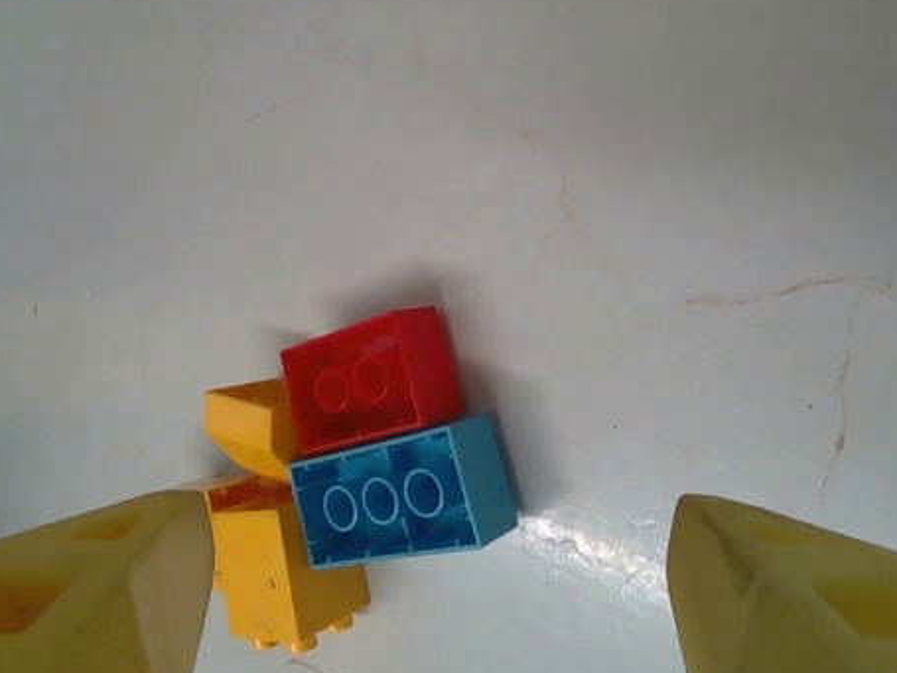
How far from the tips of my gripper is the small blue brick in cm?
11.9cm
